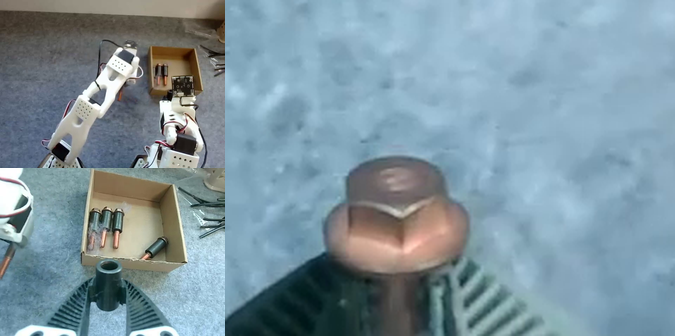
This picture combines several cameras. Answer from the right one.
Judging from the image, how far is pixel [667, 160] from pixel [301, 21]?
[A] 24.3 cm
[B] 12.7 cm
[C] 6.7 cm
[D] 46.4 cm
C
From where this photo was taken, how far away is pixel [667, 160]?
[A] 3.8 cm
[B] 13.6 cm
[C] 7.2 cm
[D] 26.0 cm
B
From this vantage point, how far off is the copper bolt located at [400, 216]?
[A] 5.6 cm
[B] 11.2 cm
[C] 7.9 cm
B
Work out how far pixel [305, 197] is from the camera's viewpoint.
[A] 13.8 cm
[B] 23.9 cm
A
